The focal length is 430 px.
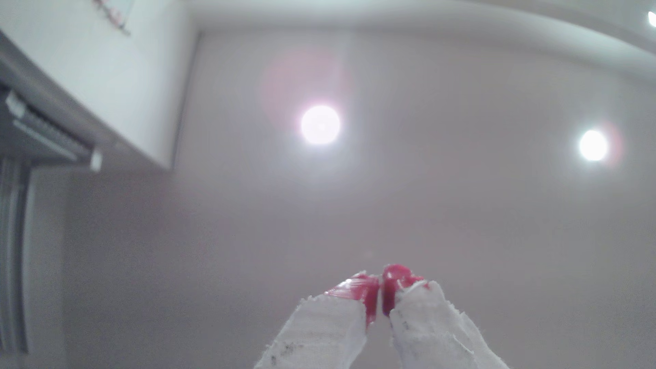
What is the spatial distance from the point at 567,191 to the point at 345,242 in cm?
75.0

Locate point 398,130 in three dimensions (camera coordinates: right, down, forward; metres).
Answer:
(0.163, -0.193, 1.273)

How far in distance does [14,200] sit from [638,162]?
90.88 inches

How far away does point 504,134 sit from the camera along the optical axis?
1.259 m

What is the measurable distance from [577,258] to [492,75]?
26.79 inches

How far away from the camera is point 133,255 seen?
1.233 m

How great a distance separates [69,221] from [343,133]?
107.4 centimetres

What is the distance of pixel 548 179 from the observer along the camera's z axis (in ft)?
4.035

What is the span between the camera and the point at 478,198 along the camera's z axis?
122.7cm

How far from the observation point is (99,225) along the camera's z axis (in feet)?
4.119

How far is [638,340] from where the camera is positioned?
1.106m

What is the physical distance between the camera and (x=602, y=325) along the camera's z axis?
3.709 feet

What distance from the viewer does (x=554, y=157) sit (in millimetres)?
1242

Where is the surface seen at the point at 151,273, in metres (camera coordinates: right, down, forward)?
(-0.627, 0.261, 1.220)

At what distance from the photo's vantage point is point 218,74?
133.3 cm

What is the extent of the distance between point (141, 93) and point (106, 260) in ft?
2.022

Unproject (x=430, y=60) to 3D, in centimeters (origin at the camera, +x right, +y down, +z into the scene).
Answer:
(28.4, -43.9, 131.3)

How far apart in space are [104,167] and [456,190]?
1.176 metres
